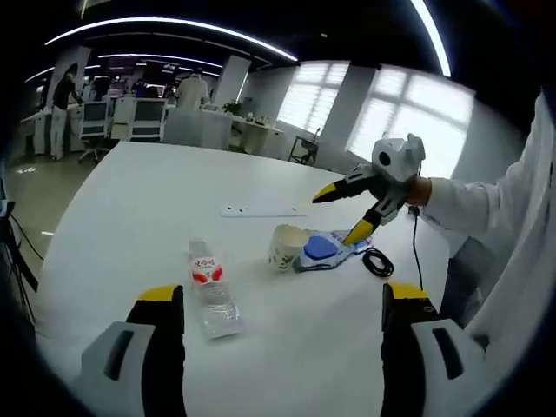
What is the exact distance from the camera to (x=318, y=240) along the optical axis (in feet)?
1.607

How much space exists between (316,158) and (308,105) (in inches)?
52.34

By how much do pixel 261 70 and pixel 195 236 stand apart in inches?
272.39

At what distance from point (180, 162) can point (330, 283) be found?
67.3 cm

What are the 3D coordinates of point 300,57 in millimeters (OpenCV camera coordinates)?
(438, -3837, 3563)

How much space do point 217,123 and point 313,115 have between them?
300.5cm

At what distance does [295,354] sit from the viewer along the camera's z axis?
0.211 metres

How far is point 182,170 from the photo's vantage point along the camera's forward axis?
1.928 feet

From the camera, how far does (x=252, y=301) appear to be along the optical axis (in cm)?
27.8

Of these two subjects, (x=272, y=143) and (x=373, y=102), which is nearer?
(x=373, y=102)

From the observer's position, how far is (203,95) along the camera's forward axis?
2123mm

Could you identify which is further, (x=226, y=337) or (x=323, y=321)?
(x=323, y=321)

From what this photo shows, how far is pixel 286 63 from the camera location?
4.105 metres

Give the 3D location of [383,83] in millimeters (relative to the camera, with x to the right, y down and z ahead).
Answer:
(1637, -2001, 2155)

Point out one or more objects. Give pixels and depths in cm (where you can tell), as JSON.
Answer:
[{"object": "bottle", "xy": [212, 298], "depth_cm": 20.7}, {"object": "black cable", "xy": [377, 261]}]

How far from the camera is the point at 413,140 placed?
214mm

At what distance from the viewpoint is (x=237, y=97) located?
16.635 ft

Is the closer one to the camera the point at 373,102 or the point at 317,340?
the point at 317,340
